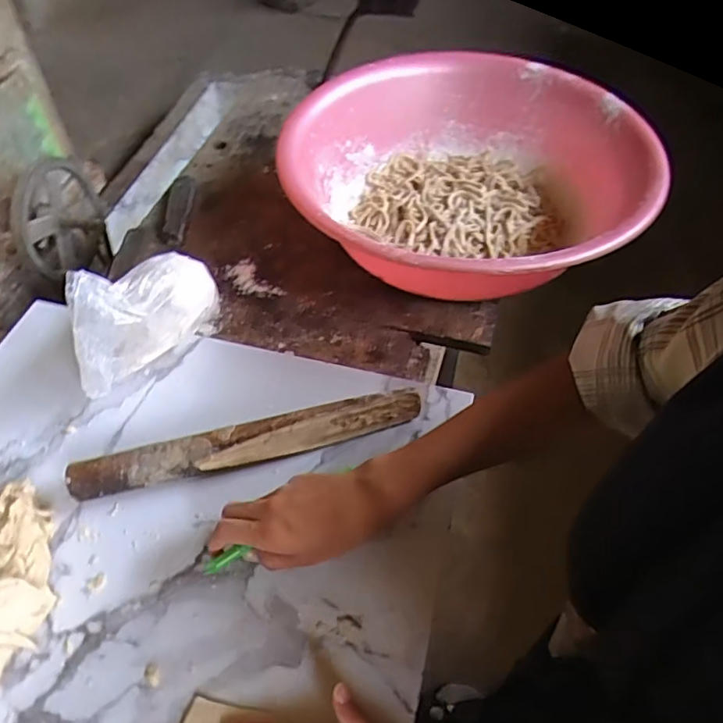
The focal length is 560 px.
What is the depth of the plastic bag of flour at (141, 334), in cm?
54.2
